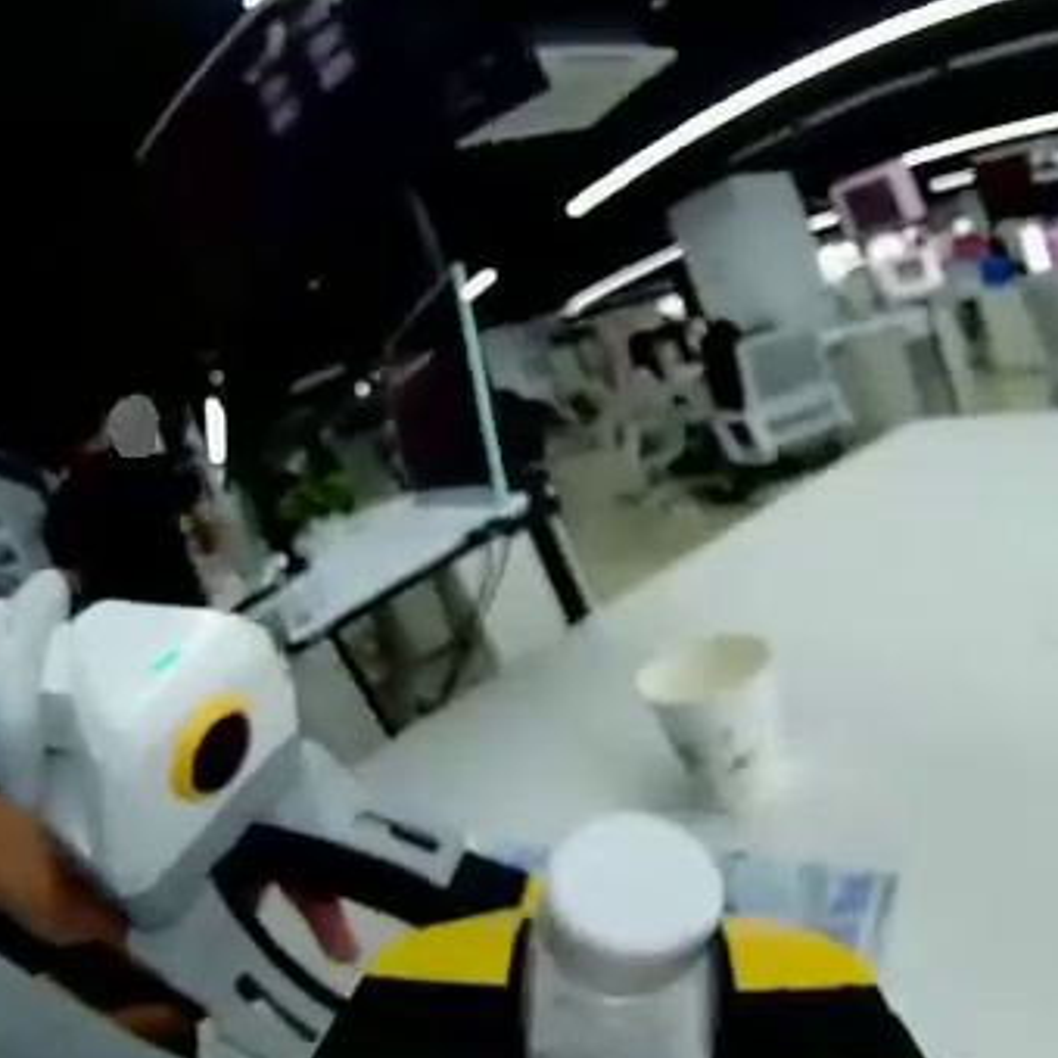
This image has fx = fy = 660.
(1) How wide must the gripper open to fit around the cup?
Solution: 5.9cm.
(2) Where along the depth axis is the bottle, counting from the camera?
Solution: 9.6cm.
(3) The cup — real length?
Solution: 9.1cm.
